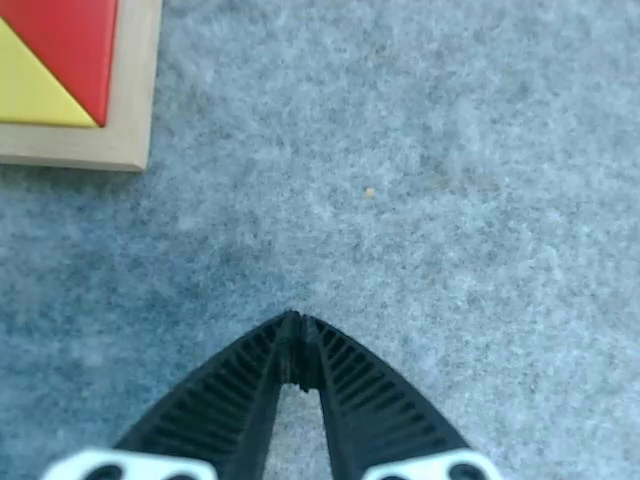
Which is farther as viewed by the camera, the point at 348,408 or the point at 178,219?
the point at 178,219

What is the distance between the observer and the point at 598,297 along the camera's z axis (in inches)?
5.56

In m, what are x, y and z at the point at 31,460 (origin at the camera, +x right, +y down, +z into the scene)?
(-0.081, 0.059, 0.120)

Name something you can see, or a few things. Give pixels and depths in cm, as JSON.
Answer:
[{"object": "carpet", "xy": [450, 150], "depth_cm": 14.2}]

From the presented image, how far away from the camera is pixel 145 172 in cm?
13.2

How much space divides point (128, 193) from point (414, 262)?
87mm

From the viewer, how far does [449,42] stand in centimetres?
14.6

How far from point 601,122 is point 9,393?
195 mm

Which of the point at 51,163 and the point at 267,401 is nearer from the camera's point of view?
the point at 267,401

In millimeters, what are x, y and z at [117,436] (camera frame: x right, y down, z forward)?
(-59, 54, 124)

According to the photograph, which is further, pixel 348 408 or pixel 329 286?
pixel 329 286

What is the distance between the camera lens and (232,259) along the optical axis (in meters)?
0.132

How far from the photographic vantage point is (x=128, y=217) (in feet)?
0.428

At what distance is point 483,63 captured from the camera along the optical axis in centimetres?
14.6

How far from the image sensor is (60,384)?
4.85 inches

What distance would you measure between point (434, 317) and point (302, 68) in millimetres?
87

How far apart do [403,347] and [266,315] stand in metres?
0.042

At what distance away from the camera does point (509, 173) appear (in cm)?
14.3
